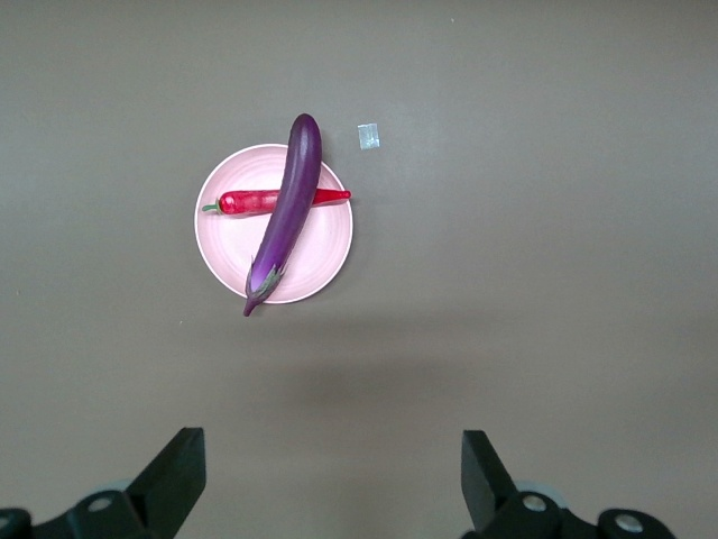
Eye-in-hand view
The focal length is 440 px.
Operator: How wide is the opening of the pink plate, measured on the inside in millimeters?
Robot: Approx. 186 millimetres.
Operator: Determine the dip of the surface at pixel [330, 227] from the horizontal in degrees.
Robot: Approx. 17 deg.
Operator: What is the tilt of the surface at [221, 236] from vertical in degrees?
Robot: Approx. 71 deg.
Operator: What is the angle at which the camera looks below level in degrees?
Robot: Approx. 84 deg.
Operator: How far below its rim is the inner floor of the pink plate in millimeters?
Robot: Approx. 19 millimetres.
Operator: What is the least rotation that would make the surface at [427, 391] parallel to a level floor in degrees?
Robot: Approx. 0 deg.
